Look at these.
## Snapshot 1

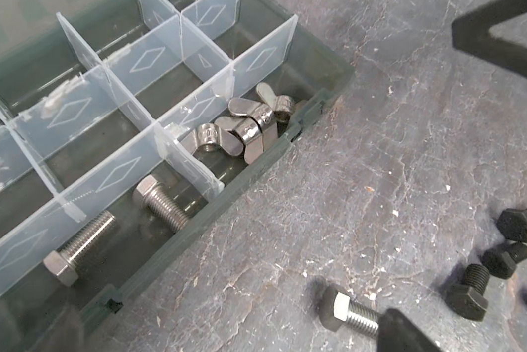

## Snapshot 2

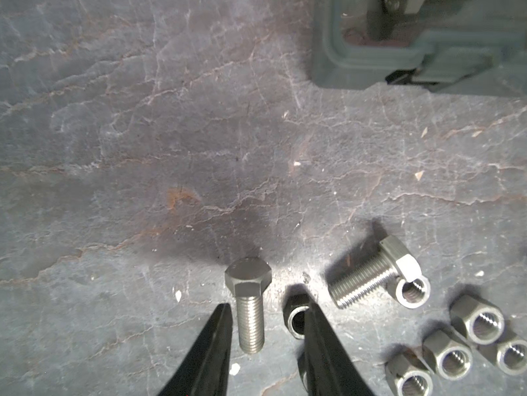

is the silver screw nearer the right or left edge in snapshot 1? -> Left.
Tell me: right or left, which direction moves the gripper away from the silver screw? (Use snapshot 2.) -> Left.
